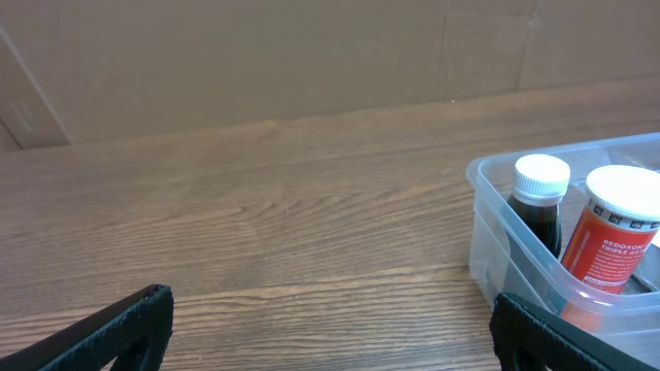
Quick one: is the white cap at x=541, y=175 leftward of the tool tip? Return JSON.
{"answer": false}
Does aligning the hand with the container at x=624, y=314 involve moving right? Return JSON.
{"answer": true}
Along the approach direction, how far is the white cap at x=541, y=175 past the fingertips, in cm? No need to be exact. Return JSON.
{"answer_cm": 11}
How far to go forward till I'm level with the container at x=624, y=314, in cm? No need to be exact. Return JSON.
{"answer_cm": 3}
